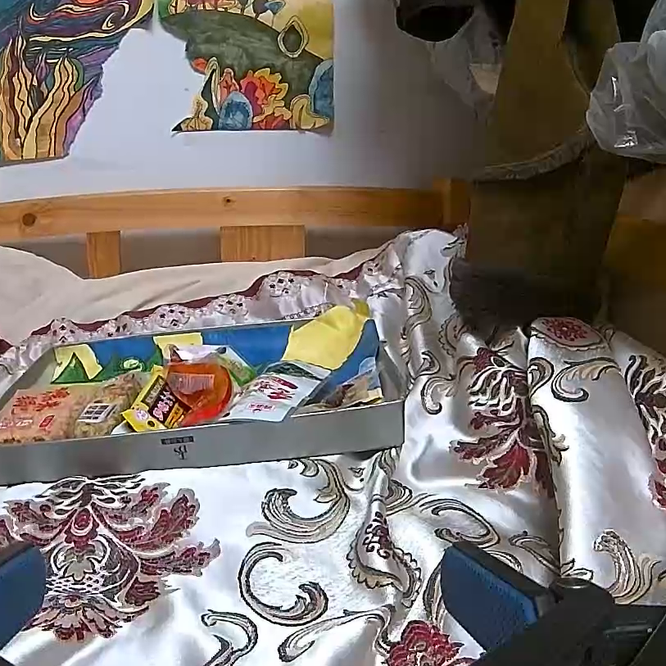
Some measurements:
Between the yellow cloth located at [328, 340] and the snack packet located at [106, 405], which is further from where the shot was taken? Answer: yellow cloth
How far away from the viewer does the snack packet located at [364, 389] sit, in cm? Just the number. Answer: 45
